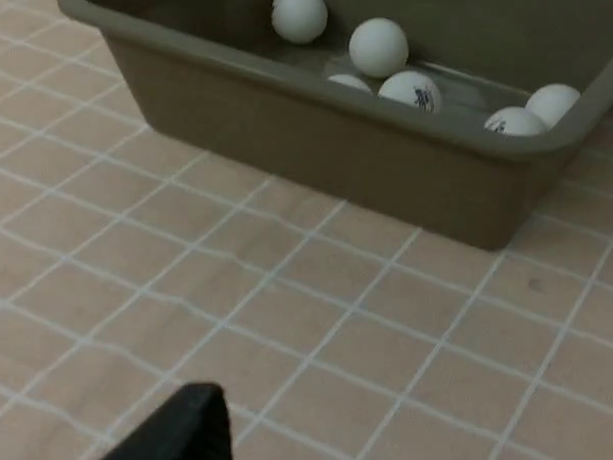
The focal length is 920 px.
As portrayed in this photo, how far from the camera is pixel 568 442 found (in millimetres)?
385

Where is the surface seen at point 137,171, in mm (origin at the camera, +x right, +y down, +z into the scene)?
(-97, -34, 554)

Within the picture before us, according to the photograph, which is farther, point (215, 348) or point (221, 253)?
point (221, 253)

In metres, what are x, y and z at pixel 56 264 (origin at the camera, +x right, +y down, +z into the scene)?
(-0.124, 0.017, 0.488)

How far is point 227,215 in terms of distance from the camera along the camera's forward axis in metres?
0.52

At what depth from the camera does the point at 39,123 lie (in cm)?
59.8

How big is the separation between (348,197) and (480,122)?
5.05 inches

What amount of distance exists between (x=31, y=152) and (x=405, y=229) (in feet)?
0.75

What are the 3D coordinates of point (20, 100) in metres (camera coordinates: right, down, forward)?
(-0.181, -0.083, 0.619)

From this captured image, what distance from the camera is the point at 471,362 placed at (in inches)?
16.68

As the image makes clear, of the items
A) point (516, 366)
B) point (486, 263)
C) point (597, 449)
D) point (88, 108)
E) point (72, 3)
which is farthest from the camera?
point (88, 108)

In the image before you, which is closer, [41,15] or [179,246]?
[179,246]

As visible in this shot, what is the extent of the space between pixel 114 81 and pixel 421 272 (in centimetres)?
27.6

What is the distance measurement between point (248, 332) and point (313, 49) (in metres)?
0.30

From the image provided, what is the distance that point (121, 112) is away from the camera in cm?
60.6

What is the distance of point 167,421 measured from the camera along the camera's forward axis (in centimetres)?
10.5

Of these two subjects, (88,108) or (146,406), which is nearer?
(146,406)

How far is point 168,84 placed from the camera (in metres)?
0.55

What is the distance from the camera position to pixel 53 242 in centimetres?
50.2

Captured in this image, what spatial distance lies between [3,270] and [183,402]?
0.40 m

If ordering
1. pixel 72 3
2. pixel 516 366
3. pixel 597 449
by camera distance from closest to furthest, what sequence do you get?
pixel 597 449 → pixel 516 366 → pixel 72 3

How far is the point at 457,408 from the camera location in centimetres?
40.2

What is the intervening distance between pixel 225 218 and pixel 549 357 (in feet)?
0.63
